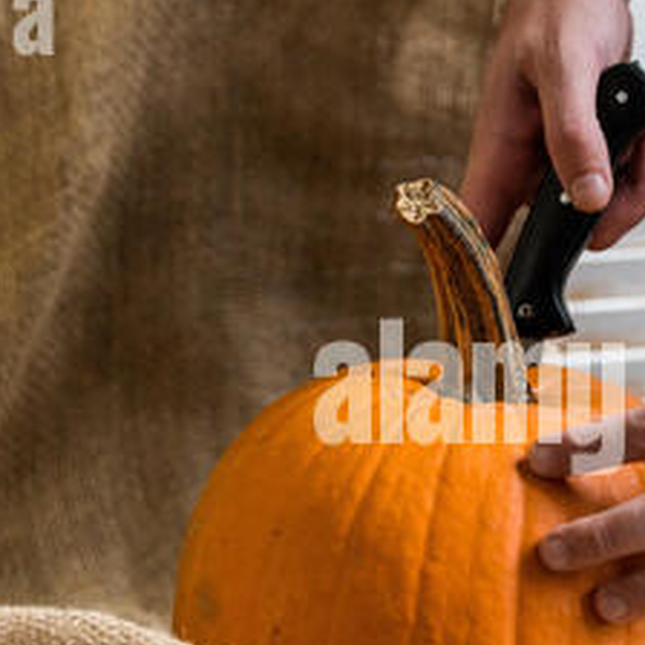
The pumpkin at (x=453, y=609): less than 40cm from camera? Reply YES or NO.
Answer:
NO.
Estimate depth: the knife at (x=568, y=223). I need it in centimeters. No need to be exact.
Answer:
107cm.
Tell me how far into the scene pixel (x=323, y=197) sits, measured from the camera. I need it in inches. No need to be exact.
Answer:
52in.
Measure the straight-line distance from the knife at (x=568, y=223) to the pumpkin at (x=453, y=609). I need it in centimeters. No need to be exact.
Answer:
21cm.
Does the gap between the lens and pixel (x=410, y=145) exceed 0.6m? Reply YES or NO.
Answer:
YES.
